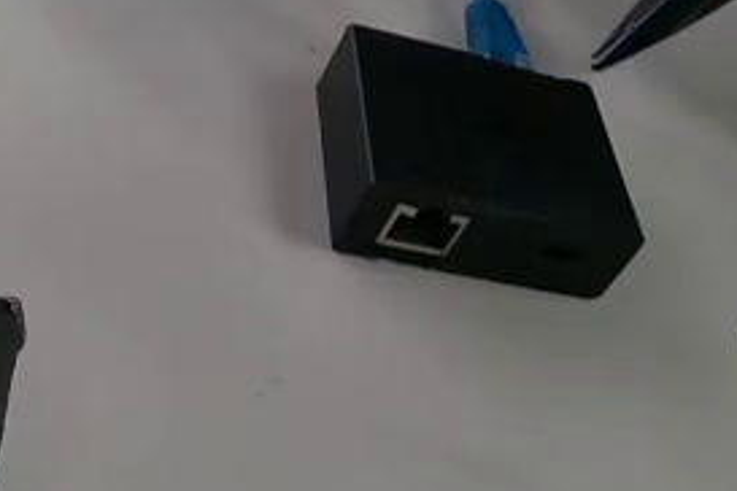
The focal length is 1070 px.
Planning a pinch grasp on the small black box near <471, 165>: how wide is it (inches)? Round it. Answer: 2 in
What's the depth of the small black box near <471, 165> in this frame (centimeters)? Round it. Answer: 19 cm
